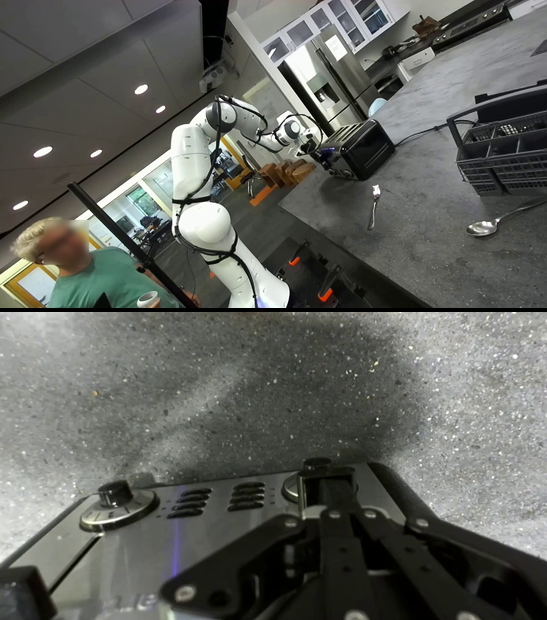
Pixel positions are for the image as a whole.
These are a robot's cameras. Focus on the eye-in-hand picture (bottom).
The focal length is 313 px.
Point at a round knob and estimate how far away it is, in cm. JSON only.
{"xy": [115, 500], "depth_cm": 20.5}
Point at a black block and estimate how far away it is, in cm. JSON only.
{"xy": [24, 592], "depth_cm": 11.6}
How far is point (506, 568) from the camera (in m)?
0.10
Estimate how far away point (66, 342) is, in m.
0.22
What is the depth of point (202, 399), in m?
0.23
